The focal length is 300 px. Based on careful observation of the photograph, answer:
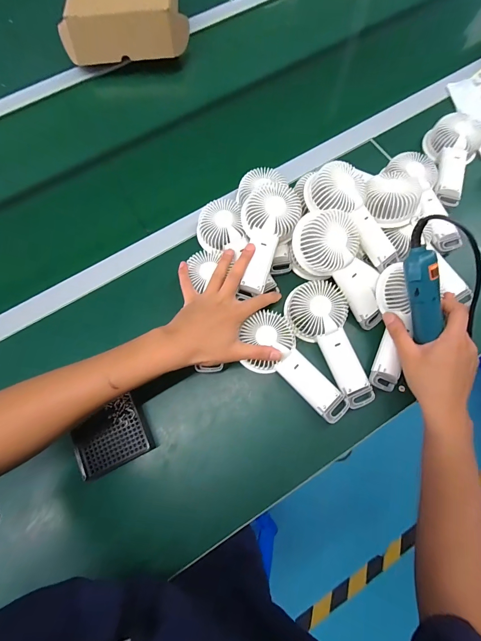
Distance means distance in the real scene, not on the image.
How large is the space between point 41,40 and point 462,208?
1063 mm

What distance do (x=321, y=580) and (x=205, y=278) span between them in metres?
1.05

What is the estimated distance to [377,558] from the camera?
925mm

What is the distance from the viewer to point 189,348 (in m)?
0.36

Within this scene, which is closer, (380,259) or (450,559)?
(450,559)

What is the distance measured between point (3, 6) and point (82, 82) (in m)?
0.32

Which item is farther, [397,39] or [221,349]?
[397,39]

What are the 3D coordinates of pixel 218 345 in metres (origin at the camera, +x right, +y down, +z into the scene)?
(-0.028, 0.031, 0.370)

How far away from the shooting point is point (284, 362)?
1.318 ft

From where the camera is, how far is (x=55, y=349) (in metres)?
0.48

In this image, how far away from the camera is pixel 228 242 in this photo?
457mm

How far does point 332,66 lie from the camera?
894 millimetres

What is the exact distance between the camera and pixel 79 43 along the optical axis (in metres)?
0.58

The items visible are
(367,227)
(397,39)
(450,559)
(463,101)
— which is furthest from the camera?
(397,39)

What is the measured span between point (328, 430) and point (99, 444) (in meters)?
0.30

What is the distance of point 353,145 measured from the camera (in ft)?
1.80

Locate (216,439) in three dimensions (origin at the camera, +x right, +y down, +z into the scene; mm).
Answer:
(-34, 165, 414)

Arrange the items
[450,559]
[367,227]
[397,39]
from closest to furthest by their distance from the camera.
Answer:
[450,559]
[367,227]
[397,39]

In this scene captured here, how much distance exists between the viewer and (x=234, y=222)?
45.6cm

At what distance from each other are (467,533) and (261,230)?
1.383ft

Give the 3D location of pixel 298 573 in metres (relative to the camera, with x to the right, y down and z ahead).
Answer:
(0.184, 0.801, 0.943)

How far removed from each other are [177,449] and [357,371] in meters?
0.27

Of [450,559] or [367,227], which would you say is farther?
[367,227]
